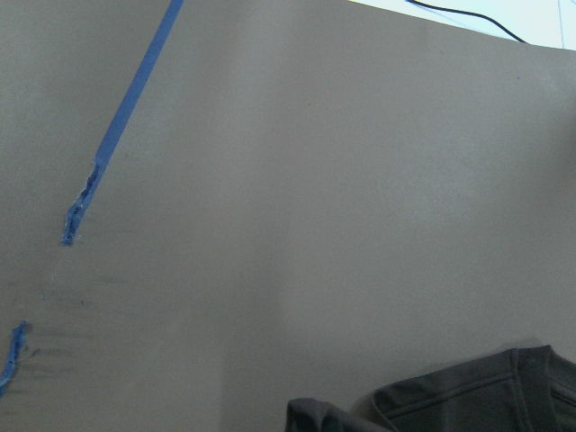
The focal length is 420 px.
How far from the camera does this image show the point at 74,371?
0.22m

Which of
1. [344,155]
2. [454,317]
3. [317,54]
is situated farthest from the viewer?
[317,54]

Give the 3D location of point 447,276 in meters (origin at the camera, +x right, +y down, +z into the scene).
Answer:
(0.099, 0.036, 0.260)

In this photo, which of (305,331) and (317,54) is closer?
(305,331)

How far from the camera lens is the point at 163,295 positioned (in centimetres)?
23.7

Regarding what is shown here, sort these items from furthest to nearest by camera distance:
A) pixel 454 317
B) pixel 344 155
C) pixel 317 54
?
1. pixel 317 54
2. pixel 344 155
3. pixel 454 317

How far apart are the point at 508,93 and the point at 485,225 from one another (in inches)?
4.77

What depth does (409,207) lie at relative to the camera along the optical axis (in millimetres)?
277

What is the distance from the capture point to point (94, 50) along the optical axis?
302 mm

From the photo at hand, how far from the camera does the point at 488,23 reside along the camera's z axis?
0.51m

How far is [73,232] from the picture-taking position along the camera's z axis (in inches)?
9.71

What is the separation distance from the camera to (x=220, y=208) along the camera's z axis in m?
0.26

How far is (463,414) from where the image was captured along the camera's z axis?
0.23 m

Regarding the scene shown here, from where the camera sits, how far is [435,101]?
0.32m

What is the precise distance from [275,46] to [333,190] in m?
0.13

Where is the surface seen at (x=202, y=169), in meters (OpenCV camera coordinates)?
(-0.056, -0.032, 0.272)

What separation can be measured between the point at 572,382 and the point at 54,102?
0.37m

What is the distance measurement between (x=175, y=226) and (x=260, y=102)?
0.11 metres

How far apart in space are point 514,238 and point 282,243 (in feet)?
0.51

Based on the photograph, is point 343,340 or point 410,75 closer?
point 343,340

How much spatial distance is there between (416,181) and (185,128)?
0.16 meters

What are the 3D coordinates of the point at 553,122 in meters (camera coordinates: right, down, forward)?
(0.204, -0.073, 0.320)

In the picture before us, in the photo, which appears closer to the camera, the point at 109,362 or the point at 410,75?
the point at 109,362
